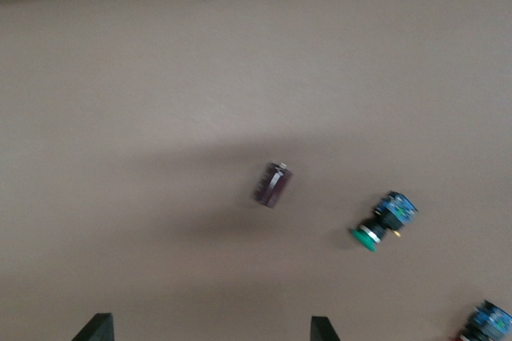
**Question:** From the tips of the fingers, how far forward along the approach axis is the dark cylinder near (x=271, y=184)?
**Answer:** 25.8 cm

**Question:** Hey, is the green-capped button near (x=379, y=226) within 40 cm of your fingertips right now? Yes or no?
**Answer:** Yes

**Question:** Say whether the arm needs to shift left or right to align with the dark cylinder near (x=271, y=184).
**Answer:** Right

